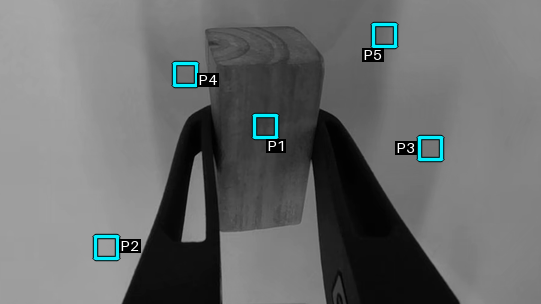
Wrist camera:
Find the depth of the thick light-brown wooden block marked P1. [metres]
Approx. 0.104m
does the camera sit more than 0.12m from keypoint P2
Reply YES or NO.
YES
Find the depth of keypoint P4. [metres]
Approx. 0.136m
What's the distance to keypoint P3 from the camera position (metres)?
Approx. 0.162m
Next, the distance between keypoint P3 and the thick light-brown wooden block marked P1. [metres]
Approx. 0.088m
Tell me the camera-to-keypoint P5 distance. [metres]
Approx. 0.136m
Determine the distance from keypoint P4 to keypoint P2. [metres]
Approx. 0.092m
